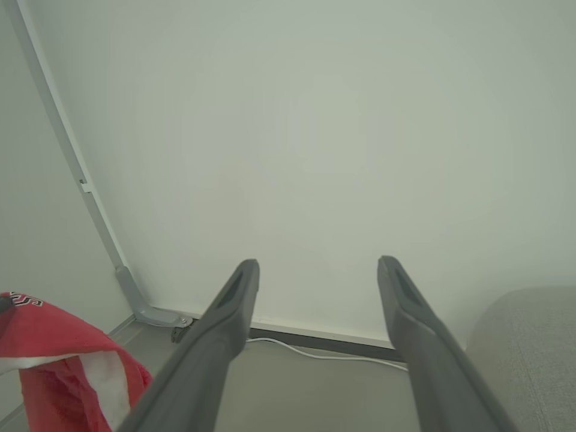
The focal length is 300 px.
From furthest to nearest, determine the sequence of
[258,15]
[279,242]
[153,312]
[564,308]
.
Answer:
1. [153,312]
2. [279,242]
3. [258,15]
4. [564,308]

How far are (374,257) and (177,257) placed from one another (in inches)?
22.37

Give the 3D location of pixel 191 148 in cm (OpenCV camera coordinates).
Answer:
(-22.0, -15.3, 71.2)

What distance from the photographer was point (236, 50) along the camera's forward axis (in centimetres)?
58.9

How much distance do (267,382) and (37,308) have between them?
0.605m

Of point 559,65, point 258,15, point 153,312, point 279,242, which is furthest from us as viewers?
point 153,312

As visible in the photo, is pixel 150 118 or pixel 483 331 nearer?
pixel 483 331

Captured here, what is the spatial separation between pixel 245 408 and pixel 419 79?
0.764 meters

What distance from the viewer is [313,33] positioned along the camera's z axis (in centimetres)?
52.3

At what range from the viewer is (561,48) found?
0.389m

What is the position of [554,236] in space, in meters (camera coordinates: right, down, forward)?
(0.471, 0.035, 0.475)

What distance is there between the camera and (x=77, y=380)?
0.851 feet

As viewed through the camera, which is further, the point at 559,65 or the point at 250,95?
the point at 250,95

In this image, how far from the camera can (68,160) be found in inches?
32.28

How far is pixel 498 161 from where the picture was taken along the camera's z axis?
0.472 meters

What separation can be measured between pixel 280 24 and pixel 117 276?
0.825 metres

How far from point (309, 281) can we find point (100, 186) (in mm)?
640

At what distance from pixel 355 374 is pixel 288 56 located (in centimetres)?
71.6

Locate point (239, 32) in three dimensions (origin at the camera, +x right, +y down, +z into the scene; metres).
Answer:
(-0.087, -0.336, 0.574)

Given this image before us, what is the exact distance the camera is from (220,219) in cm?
76.3

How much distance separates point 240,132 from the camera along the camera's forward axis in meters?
0.649

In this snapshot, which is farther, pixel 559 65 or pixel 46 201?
pixel 46 201

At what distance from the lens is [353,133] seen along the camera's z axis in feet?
1.821
